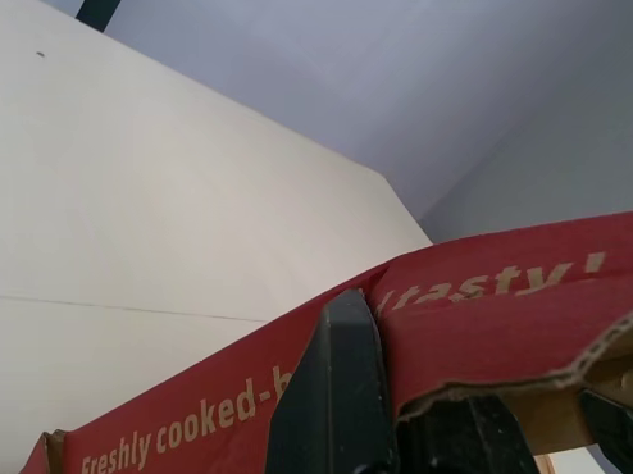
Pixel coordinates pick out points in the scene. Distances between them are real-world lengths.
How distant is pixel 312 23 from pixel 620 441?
0.82 metres

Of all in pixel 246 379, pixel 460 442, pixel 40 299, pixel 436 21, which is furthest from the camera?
pixel 436 21

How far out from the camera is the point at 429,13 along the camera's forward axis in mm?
914

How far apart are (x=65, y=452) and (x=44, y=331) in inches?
3.73

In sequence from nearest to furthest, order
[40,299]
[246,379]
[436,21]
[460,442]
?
[460,442]
[246,379]
[40,299]
[436,21]

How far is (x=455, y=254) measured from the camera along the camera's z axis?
8.6cm

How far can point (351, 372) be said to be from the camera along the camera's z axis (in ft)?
0.21

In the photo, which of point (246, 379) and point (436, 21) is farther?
point (436, 21)

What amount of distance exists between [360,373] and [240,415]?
0.06m

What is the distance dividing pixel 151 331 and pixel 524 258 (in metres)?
0.26

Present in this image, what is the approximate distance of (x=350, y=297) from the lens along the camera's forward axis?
0.08 metres

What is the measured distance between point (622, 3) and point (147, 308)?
98.7cm

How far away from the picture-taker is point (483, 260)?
8.0cm

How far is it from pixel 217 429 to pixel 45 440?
0.09m

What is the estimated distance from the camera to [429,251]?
0.302 feet

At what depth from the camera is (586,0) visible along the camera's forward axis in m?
0.92

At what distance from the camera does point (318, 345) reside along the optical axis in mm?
72

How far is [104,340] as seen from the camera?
271 mm

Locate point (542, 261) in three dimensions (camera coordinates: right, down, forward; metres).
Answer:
(0.033, 0.004, 0.072)

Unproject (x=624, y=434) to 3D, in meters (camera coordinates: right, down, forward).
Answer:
(0.137, 0.088, 0.218)

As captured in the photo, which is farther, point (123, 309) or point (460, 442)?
point (123, 309)

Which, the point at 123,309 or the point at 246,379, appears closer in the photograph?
the point at 246,379

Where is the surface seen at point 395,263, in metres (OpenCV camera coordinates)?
(0.015, 0.005, 0.095)
